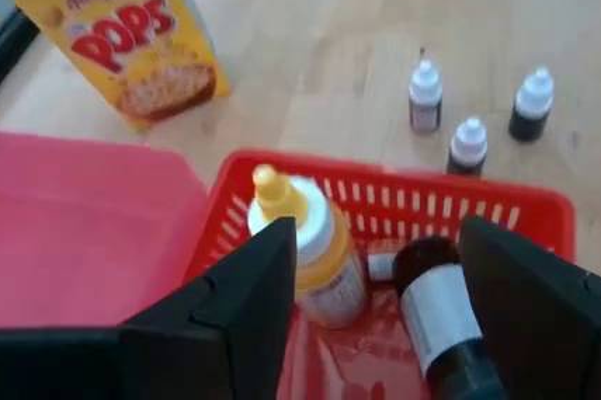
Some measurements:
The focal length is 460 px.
[request] After the wrist spins the camera half a turn around its viewing axis, where would the small white-capped bottle @ (534,98) be relative to the yellow-capped bottle @ (332,285): left or right?
[reply] Left.
[request] Of the gripper's left or right sides in the wrist camera view, which one has the small white-capped bottle @ (534,98)?
[reply] Right.
